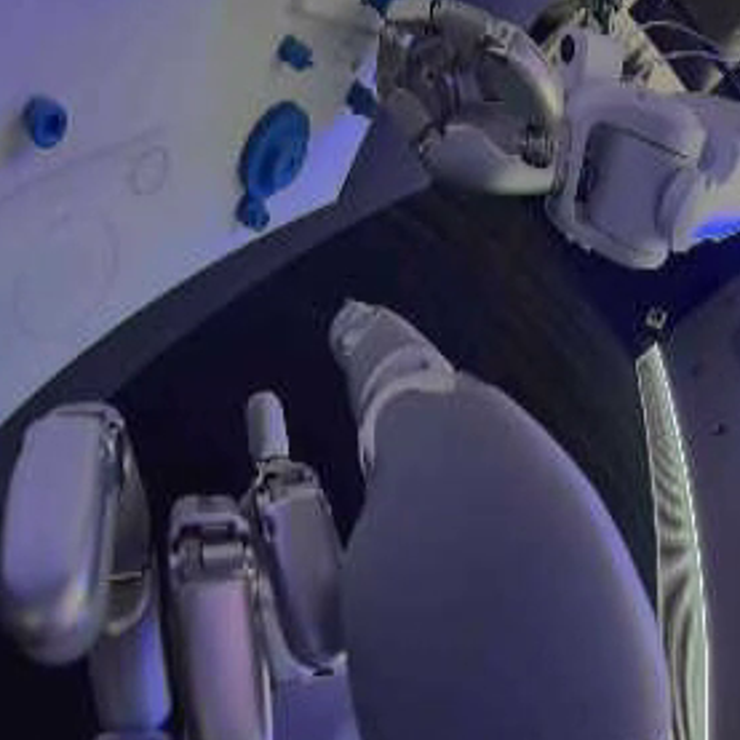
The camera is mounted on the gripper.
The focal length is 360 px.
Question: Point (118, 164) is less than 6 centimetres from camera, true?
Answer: no

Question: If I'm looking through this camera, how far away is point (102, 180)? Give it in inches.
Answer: approx. 5.6 inches

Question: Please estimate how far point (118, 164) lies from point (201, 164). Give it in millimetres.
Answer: approx. 61 millimetres

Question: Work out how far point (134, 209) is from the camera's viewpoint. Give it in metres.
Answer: approx. 0.173 metres

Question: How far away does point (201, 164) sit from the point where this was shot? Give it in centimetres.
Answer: approx. 20.0 centimetres

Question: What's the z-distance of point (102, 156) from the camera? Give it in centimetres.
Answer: approx. 13.4 centimetres

